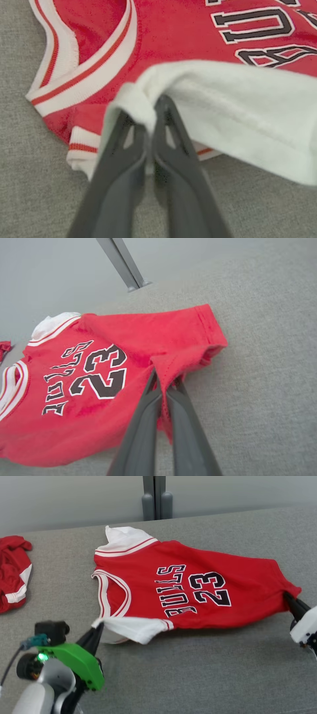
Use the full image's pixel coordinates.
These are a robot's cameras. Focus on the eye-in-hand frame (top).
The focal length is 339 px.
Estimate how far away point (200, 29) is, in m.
0.26
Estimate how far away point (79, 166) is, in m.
0.17
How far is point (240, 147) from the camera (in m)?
0.12
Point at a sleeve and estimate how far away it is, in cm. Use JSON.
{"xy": [265, 115], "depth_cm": 12.4}
